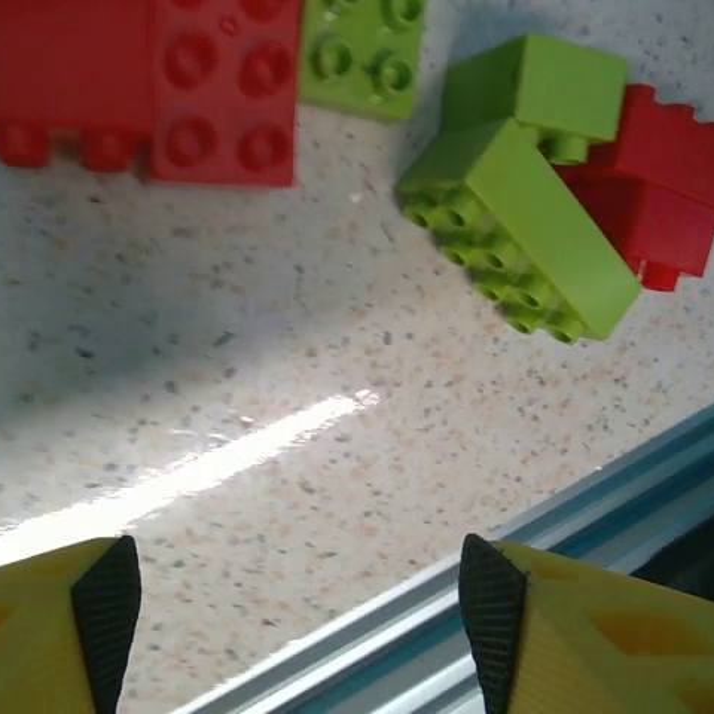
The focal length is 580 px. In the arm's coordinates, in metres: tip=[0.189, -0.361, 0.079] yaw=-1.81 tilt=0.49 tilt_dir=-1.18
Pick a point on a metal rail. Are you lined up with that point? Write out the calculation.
Metal rail: pixel (549, 527)
Where the gripper would land: (203, 440)
Offset right in the image ≈ 0.132 m
Offset up in the image ≈ -0.053 m
Image right, in the arm's axes = (cos(yaw), sin(yaw)) = (cos(-1.81), sin(-1.81)) = (-0.237, -0.972)
Image up, in the arm's axes = (-sin(yaw), cos(yaw)) = (0.972, -0.237)
Move = offset right × image right + offset up × image up = 0.132 × (-0.237, -0.972) + (-0.053) × (0.972, -0.237) = (-0.083, -0.116) m
New position = tip + move = (0.189, -0.361) + (-0.083, -0.116) = (0.106, -0.477) m
Length of the move = √((-0.083)² + (-0.116)²) = 0.143 m
Lined up (within 0.02 m)? 0.143 ≥ 0.02, so no
